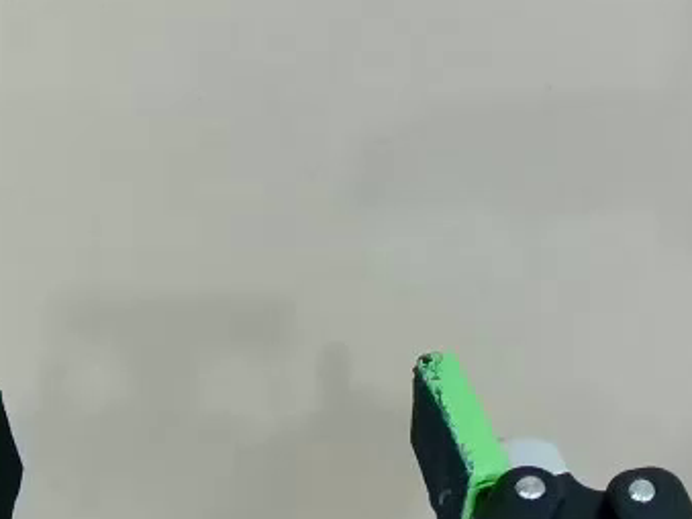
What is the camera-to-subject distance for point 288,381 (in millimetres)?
253

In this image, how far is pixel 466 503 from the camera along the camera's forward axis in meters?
0.108

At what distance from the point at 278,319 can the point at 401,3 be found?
12.1cm

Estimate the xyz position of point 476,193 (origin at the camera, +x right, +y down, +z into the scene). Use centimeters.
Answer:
(4.6, -2.3, 25.6)

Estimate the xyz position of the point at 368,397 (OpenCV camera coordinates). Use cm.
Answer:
(0.8, 4.8, 25.5)

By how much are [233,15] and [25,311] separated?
0.131m

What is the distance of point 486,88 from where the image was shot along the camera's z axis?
25.7 cm

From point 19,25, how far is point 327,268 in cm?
14.7

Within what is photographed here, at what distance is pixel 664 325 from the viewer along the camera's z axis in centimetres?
26.0

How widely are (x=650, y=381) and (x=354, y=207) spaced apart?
5.05 inches

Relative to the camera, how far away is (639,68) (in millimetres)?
260

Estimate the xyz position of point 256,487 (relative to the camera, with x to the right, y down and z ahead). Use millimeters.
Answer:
(-30, 81, 252)

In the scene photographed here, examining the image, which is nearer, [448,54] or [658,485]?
[658,485]

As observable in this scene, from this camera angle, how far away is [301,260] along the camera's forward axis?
0.832 ft

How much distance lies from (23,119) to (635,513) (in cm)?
23.7

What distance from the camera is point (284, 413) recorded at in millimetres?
253

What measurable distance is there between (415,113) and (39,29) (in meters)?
0.142

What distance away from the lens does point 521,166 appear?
25.7cm

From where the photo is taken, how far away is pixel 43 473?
24.9 cm
